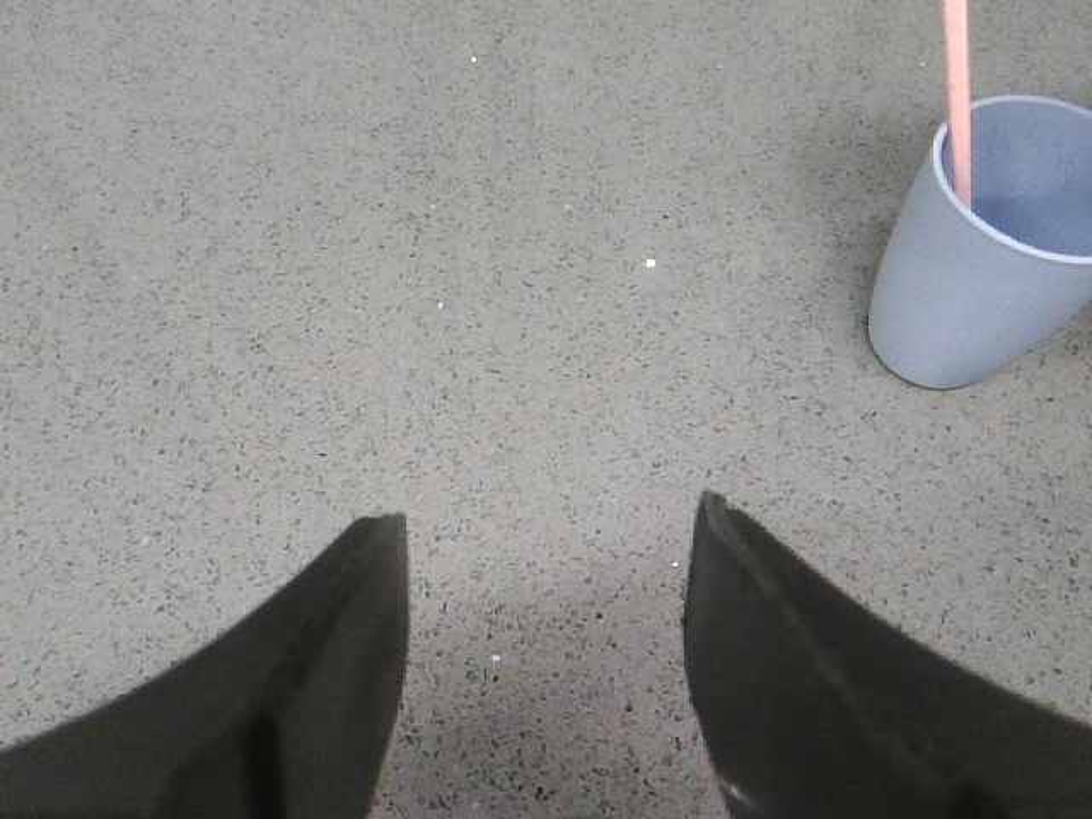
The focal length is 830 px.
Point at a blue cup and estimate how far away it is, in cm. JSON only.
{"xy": [980, 282], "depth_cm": 28.9}
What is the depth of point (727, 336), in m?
0.378
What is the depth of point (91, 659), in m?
0.302
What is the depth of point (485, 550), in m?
0.325
